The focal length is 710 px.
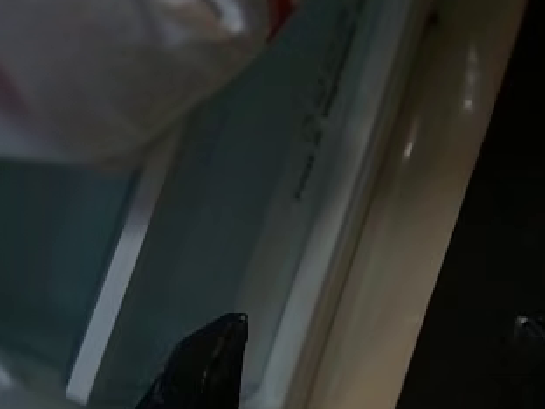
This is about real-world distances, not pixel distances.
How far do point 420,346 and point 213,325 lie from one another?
0.50 meters

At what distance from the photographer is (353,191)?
1.791 ft

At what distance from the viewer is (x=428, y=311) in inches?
22.73

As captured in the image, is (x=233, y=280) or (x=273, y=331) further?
(x=273, y=331)

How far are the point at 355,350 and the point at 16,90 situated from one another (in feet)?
1.31

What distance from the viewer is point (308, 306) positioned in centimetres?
53.0

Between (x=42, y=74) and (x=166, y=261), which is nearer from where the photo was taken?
(x=42, y=74)

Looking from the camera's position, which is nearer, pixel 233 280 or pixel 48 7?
pixel 48 7

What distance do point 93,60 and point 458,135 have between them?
0.43 meters

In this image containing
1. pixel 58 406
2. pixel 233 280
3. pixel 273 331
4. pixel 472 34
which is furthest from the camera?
pixel 472 34

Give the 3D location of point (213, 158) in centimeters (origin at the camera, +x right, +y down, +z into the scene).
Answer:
(-2.9, -2.3, 36.7)

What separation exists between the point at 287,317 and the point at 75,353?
0.774 ft

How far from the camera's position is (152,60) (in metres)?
0.24

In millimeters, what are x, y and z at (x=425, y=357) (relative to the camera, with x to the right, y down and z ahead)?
(126, 126, 568)

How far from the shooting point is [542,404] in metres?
0.09

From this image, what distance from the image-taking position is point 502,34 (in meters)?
0.62

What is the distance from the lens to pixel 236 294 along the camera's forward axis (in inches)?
17.74

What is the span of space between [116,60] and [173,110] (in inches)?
1.56

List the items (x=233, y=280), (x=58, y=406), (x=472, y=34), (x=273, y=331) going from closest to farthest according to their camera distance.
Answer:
(x=58, y=406), (x=233, y=280), (x=273, y=331), (x=472, y=34)

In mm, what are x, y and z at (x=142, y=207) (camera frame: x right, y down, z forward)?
(-58, 1, 321)

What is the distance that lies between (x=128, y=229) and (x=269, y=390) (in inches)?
9.60

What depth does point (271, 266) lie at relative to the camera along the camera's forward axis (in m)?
0.49

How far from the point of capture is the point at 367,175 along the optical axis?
563 millimetres
